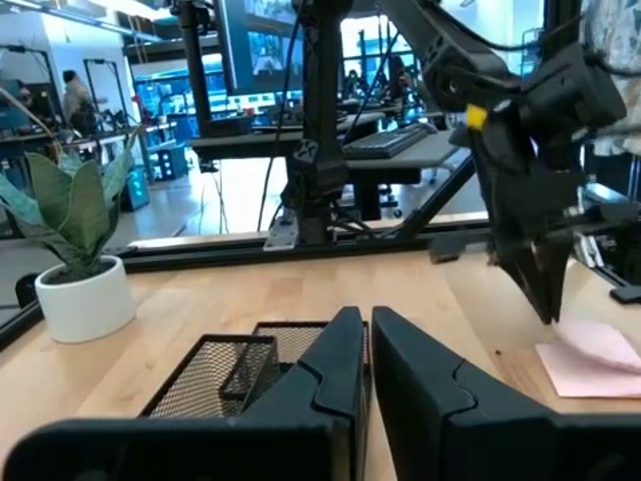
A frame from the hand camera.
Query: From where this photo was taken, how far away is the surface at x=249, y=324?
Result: That's 50.1 centimeters.
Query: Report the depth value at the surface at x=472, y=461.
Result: Depth: 5.1 centimeters.
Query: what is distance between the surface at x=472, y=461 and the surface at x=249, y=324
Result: The distance is about 46.7 centimeters.
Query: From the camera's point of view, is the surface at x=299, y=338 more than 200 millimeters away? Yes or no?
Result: yes
